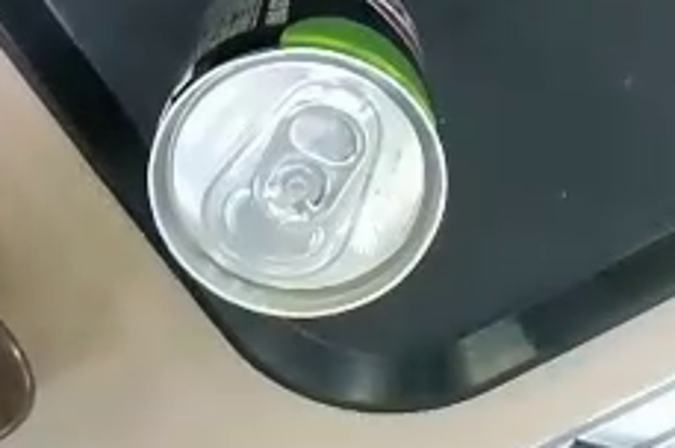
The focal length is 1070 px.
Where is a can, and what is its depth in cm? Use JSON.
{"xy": [293, 166], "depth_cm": 17.8}
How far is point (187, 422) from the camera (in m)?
0.350
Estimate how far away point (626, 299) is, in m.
0.321
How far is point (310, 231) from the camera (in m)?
0.183
